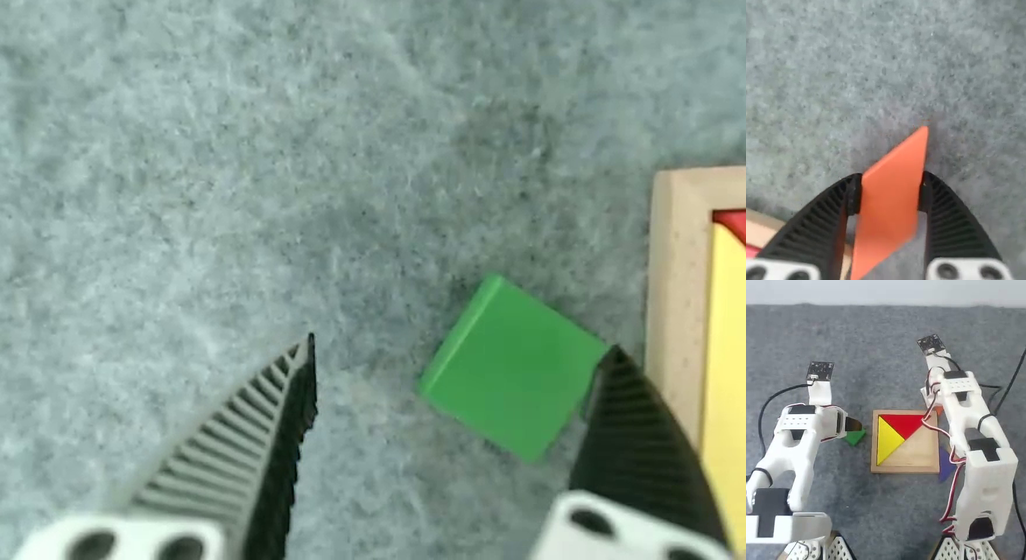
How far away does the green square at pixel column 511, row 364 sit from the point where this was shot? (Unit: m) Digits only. 0.120
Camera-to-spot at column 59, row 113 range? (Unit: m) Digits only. 0.113
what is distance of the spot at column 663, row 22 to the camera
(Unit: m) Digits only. 0.117
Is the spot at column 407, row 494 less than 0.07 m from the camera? no
